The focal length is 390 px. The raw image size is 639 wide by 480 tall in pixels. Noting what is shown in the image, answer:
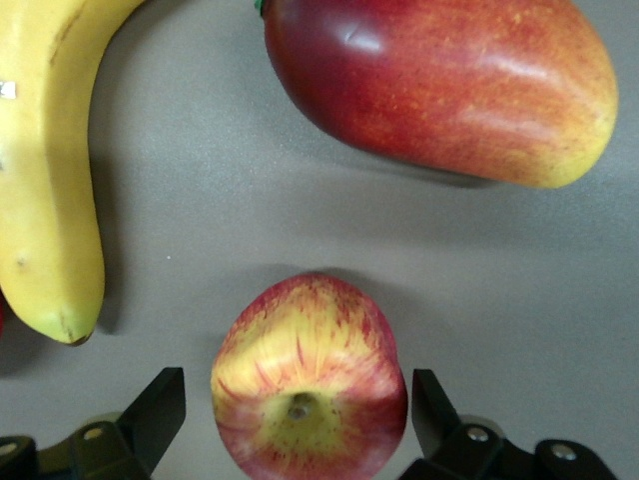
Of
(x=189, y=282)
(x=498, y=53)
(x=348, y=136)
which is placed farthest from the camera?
(x=189, y=282)

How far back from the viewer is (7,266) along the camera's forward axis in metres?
0.153

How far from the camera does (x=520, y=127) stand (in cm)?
11.4

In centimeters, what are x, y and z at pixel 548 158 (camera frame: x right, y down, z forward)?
(7.1, -2.7, 12.1)

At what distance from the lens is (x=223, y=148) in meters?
0.172

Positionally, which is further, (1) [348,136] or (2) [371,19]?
(1) [348,136]

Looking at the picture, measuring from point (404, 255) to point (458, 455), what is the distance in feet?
0.296

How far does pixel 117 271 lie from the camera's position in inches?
7.37

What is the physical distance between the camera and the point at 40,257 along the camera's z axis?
153 millimetres

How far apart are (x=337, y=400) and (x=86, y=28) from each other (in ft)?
0.540

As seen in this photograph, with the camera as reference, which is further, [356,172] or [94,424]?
[356,172]

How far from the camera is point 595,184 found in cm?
16.0

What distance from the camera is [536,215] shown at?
0.537 ft

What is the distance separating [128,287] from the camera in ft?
0.617

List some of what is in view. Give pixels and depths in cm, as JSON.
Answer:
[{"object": "apple", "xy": [307, 378], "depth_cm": 11.7}]

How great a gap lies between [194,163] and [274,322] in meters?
0.089

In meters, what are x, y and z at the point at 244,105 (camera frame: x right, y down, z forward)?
(-0.034, -0.060, 0.168)

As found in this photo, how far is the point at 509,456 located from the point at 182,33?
0.194 m
